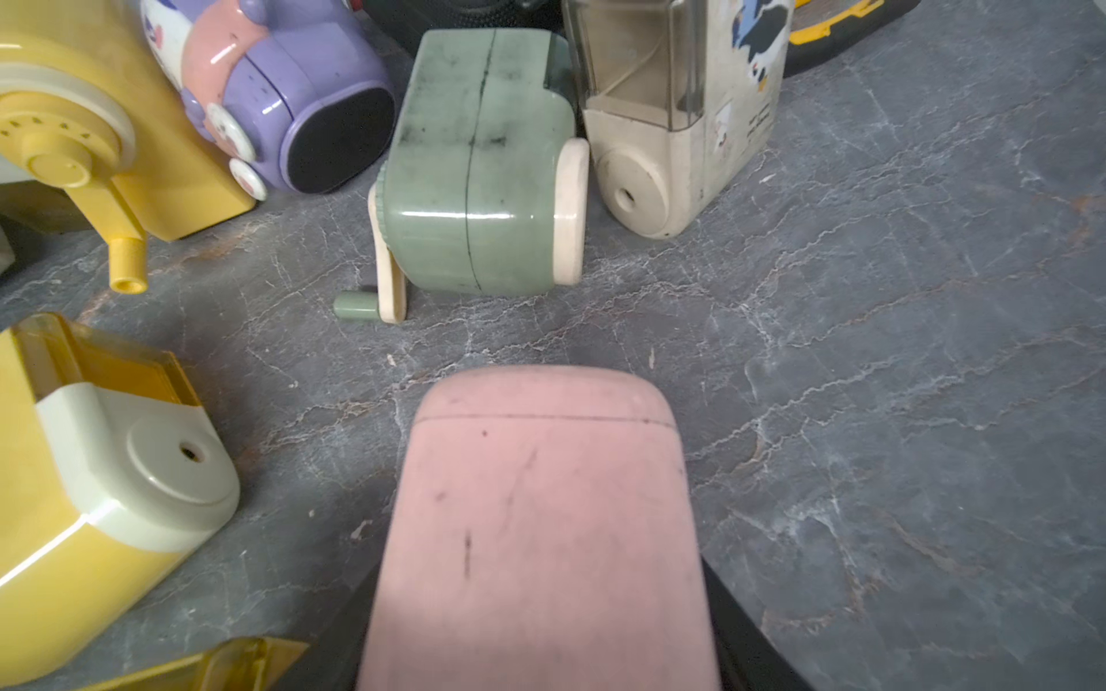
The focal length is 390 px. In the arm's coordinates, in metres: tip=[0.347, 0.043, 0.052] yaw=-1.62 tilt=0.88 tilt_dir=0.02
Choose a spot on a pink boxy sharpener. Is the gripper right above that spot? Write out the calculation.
Pink boxy sharpener: at (537, 509)
Spot straight below the gripper: (547, 558)
Error right in the picture ~ 0.001 m
Error up in the picture ~ 0.010 m
Picture right, in the arm's axes = (cos(yaw), sin(yaw)) = (cos(-1.62), sin(-1.62)) = (-0.049, -0.999)
Picture up, in the arm's axes = (-sin(yaw), cos(yaw)) = (0.999, -0.049)
Move = error right * picture right + error up * picture up = 0.001 * (-0.049, -0.999) + 0.010 * (0.999, -0.049) = (0.010, -0.001) m
Goal = tip + move = (0.347, 0.043) + (0.010, -0.001) = (0.357, 0.042) m
Distance to move = sqrt(0.010**2 + (-0.001)**2) = 0.010 m
Lined up (within 0.02 m)? 0.010 < 0.02, so yes
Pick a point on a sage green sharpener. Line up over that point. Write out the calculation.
Sage green sharpener: at (479, 179)
Spot straight below the gripper: (547, 558)
Error right in the picture ~ -0.022 m
Error up in the picture ~ 0.099 m
Picture right, in the arm's axes = (cos(yaw), sin(yaw)) = (cos(-1.62), sin(-1.62)) = (-0.049, -0.999)
Picture up, in the arm's axes = (-sin(yaw), cos(yaw)) = (0.999, -0.049)
Move = error right * picture right + error up * picture up = -0.022 * (-0.049, -0.999) + 0.099 * (0.999, -0.049) = (0.100, 0.017) m
Goal = tip + move = (0.347, 0.043) + (0.100, 0.017) = (0.447, 0.060) m
Distance to move = sqrt(0.100**2 + 0.017**2) = 0.101 m
Lined up to begin with (within 0.02 m)? 0.101 >= 0.02, so no
